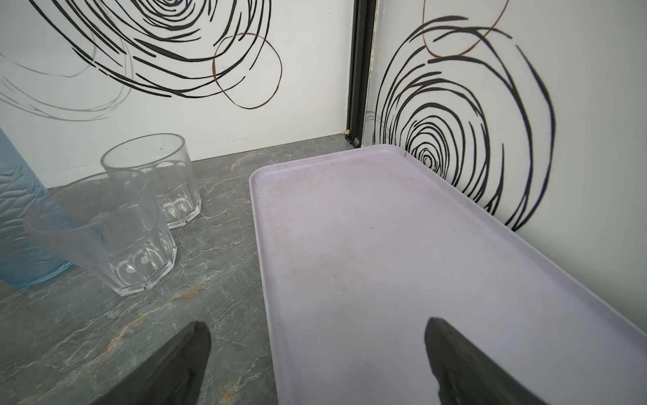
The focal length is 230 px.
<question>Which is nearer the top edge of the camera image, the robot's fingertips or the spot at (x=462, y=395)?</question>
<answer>The robot's fingertips are nearer the top of the camera image than the spot at (x=462, y=395).</answer>
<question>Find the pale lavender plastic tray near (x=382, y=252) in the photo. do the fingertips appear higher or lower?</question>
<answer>The fingertips are lower in the photo.</answer>
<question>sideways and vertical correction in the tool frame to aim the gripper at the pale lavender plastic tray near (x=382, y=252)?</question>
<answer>Shift 7.7 centimeters to the right and 7.4 centimeters down.</answer>
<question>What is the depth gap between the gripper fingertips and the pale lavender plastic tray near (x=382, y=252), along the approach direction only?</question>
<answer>Close to 13.9 centimeters.</answer>
